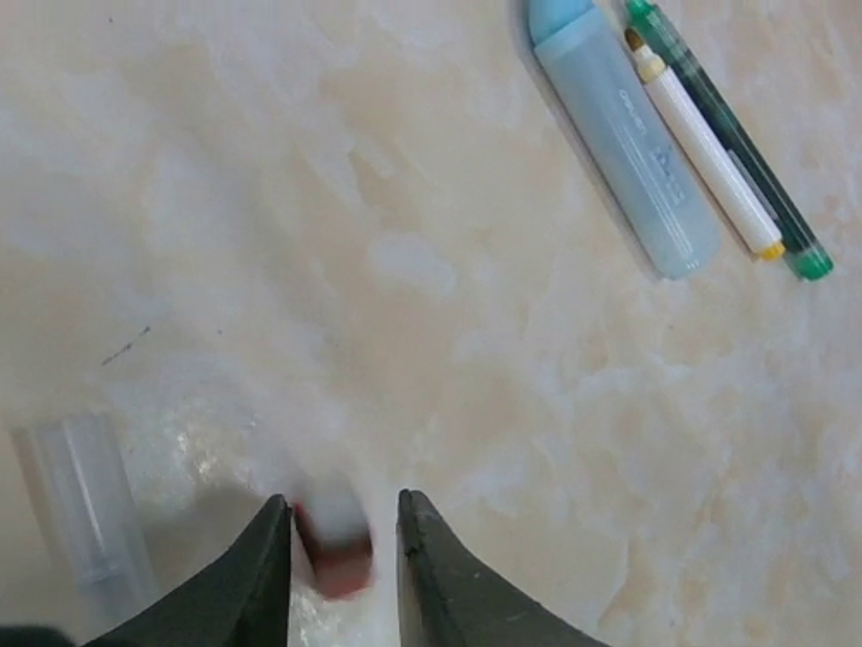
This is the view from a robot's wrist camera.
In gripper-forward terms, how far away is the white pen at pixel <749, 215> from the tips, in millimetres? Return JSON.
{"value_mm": 122}
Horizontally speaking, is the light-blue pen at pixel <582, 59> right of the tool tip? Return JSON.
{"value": true}
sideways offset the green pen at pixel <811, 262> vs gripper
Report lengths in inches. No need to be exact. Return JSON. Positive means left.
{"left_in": -6}
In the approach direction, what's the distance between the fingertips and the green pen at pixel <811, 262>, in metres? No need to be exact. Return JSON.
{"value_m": 0.12}
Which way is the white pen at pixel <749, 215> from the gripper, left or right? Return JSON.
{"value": "right"}
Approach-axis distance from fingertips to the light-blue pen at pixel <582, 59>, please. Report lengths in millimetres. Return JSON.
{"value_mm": 124}
